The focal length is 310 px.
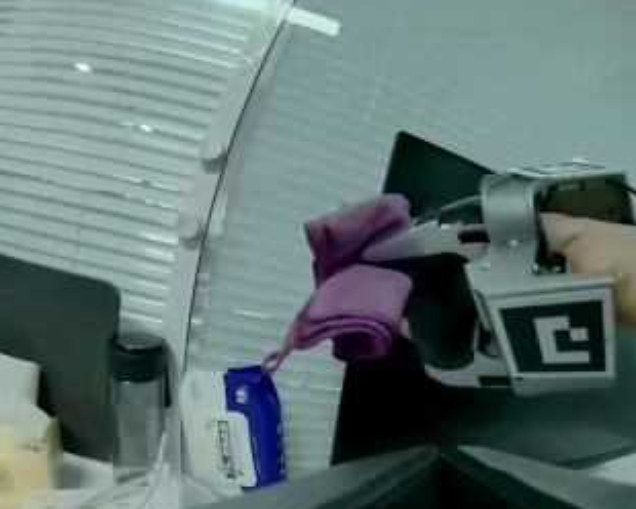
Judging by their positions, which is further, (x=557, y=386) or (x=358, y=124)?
(x=358, y=124)

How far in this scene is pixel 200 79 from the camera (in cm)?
41.7

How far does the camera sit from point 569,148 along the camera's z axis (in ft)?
1.57

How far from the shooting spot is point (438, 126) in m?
0.46

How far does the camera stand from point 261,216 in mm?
435

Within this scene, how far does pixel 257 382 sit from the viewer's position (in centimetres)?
35.5

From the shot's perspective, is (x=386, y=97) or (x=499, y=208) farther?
(x=386, y=97)

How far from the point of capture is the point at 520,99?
1.543 feet

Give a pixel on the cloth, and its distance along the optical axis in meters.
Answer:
[349, 296], 0.197 meters

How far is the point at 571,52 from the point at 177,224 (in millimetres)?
826

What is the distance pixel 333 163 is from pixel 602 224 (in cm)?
36.7

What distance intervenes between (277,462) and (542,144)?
26.73 inches

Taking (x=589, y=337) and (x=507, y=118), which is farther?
(x=507, y=118)

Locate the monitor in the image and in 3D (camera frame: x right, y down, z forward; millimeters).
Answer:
(423, 181), at (96, -72, 283)

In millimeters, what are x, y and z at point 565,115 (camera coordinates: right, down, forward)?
(472, -314, 481)

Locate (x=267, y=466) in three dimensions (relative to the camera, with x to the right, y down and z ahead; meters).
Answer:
(-0.077, 0.248, 0.340)

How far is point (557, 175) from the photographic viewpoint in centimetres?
13.7

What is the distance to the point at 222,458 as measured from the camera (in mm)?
351

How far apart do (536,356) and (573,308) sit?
2.8 cm
